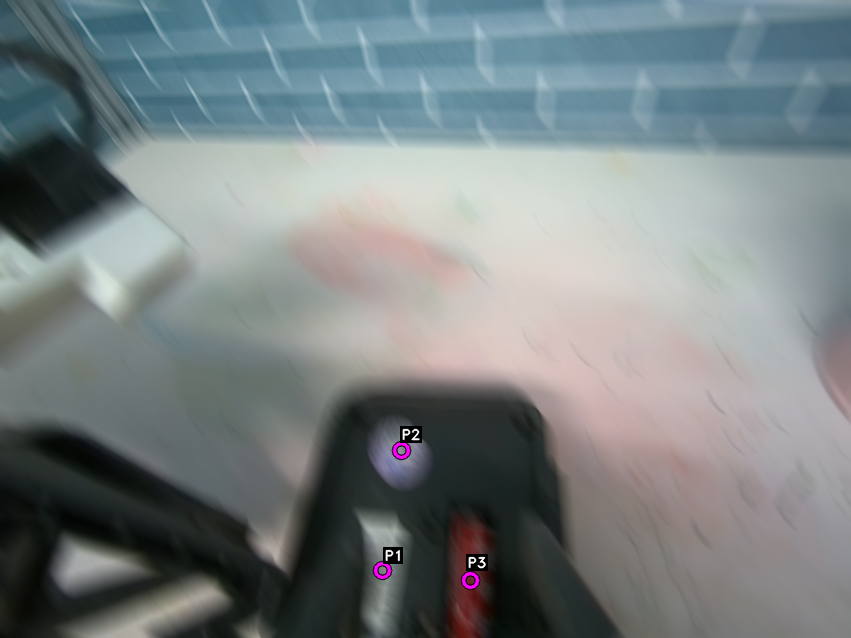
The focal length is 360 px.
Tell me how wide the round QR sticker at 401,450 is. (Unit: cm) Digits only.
2
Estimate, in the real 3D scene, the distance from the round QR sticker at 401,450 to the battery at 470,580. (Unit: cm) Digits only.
5
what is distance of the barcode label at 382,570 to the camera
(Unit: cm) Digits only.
13
